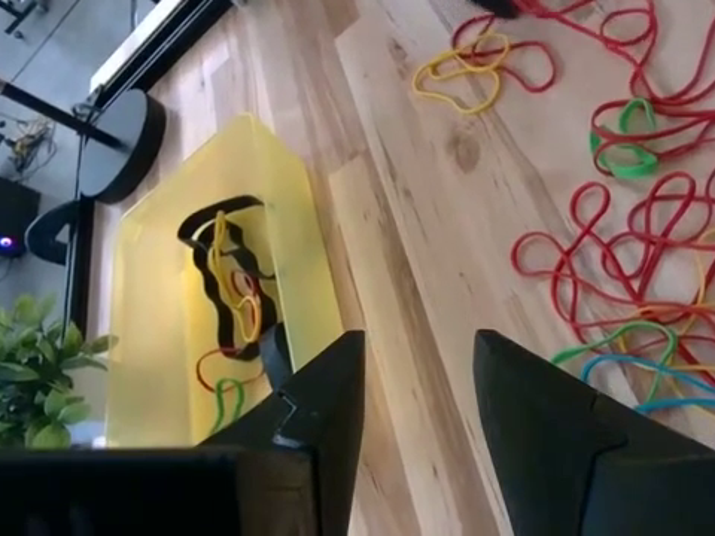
At what distance from the camera does the spot at 338,307 appear? Reply in plain English.
I'd say 34.5 centimetres.
Report the point-to-point distance between the spot at 338,307 and the spot at 340,244. Reply in plain English.
Best guess: 4.9 centimetres.
Estimate the real-world distance between the spot at 556,151 and the spot at 240,297. Reply in plain English.
About 25.9 centimetres.
The spot at 408,365 vs the spot at 240,297: is the first one farther from the camera? Return a boolean.
false
What is the depth value of the spot at 340,244? Reply in plain English.
36.4 centimetres from the camera.
What's the spatial distance between the spot at 408,365 and the spot at 486,478? Reply in plain English.
Straight line: 7.9 centimetres.
More than 14 centimetres between the camera and the spot at 556,151? Return a boolean.
true
How far back from the lens is the spot at 446,483? Reply in plain English.
The camera is 25.8 centimetres from the spot at 446,483.
